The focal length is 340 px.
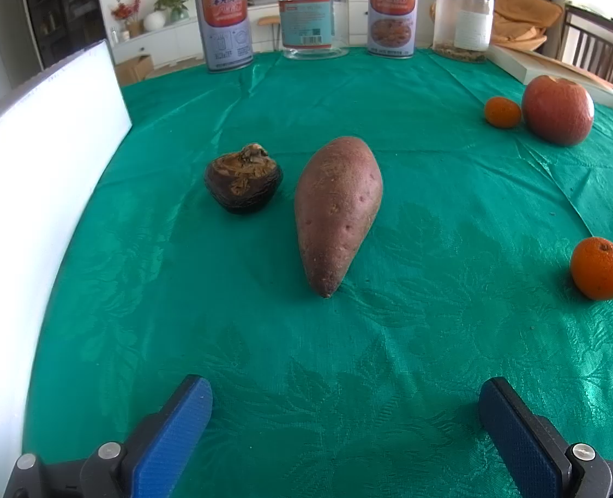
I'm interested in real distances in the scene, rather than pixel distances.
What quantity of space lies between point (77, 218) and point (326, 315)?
19.0 centimetres

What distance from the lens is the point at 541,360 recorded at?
10.6 centimetres

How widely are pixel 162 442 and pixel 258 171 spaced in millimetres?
132

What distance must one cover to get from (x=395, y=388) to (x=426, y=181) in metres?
0.125

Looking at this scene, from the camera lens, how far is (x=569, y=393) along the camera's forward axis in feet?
0.307

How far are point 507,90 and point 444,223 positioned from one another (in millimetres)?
274

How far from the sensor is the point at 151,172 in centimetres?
22.4

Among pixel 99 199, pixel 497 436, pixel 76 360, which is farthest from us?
pixel 99 199

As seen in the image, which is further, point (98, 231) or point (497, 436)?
point (98, 231)

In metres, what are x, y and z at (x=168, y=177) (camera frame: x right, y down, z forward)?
(-0.095, -0.050, 0.215)

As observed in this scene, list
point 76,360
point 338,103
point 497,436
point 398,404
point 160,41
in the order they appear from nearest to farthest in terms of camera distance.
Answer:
1. point 497,436
2. point 398,404
3. point 76,360
4. point 338,103
5. point 160,41

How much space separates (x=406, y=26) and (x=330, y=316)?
38.9 cm

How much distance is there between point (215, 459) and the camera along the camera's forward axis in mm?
96

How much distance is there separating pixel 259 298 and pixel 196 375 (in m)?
0.042

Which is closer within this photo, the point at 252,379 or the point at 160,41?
the point at 252,379

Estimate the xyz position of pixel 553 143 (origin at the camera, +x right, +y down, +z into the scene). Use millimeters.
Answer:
(205, -97, 220)

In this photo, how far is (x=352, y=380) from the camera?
4.42 inches

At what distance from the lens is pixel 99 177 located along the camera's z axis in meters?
0.233

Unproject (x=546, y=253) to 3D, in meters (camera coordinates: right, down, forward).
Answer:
(0.123, -0.001, 0.142)

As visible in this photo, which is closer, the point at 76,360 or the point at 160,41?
the point at 76,360

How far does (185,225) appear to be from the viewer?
0.583ft

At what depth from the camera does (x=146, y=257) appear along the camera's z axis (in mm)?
164

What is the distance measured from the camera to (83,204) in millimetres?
206
